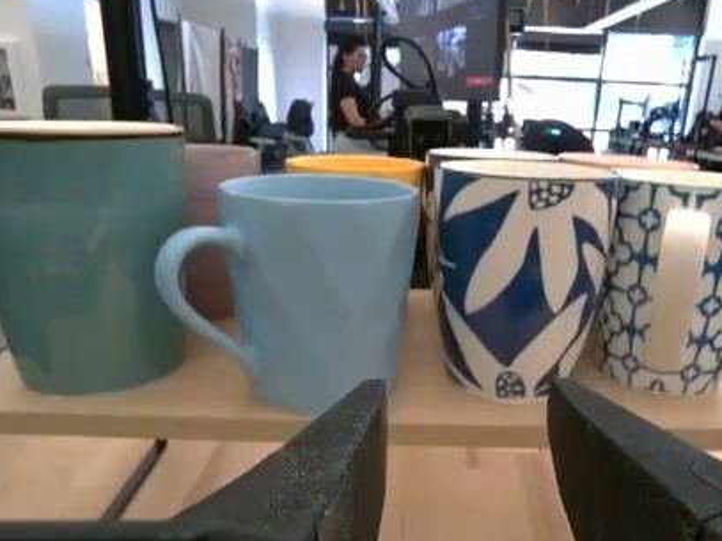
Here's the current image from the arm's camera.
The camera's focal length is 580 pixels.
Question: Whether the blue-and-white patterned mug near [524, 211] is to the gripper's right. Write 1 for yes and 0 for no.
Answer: 1

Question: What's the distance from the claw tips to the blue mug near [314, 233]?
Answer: 13.9 cm

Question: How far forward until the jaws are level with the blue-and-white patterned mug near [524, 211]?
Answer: 14.1 cm

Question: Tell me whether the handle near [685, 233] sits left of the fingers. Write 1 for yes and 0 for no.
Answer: 0

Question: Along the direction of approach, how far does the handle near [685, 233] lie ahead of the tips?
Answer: 14.8 cm

